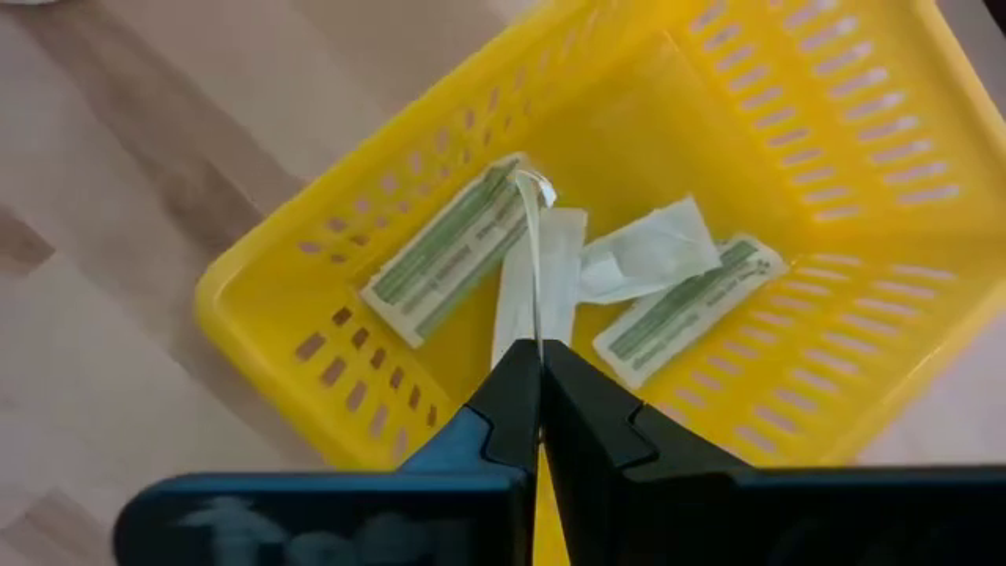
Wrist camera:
The actual length of the plain white packet @ column 657, row 250 is close to 0.040 metres.
The real-world distance between the plain white packet @ column 657, row 250 and the yellow bin @ column 802, row 110 is approximately 0.054 metres.
To grasp the plain white packet @ column 657, row 250, the gripper must open about 0.021 metres.
